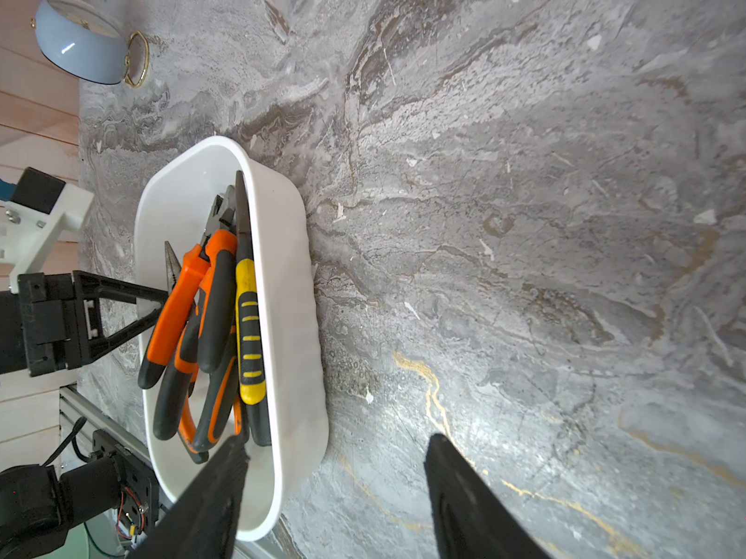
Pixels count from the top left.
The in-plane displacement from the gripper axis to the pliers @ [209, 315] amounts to 8.4 centimeters to the left and 2.2 centimeters down.
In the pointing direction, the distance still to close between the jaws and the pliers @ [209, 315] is 10.4 centimeters.
